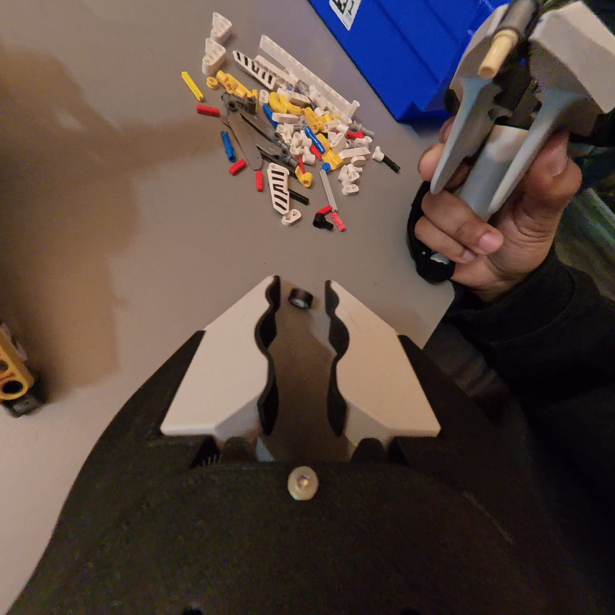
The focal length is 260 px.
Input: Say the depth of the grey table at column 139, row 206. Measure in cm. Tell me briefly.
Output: Looks like 14.4 cm.
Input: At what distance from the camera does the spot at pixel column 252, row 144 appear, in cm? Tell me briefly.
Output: The camera is 18.9 cm from the spot at pixel column 252, row 144.
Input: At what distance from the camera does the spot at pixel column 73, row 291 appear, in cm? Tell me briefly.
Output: 11.9 cm from the camera.
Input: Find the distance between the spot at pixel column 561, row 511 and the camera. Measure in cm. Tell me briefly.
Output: Somewhere near 16.2 cm.
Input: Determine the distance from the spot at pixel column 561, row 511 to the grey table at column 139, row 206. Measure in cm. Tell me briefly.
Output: Around 31.4 cm.
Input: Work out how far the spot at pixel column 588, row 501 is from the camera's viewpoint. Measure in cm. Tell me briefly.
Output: Around 15.9 cm.
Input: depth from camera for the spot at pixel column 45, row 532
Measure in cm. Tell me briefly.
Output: 9.1 cm, roughly.
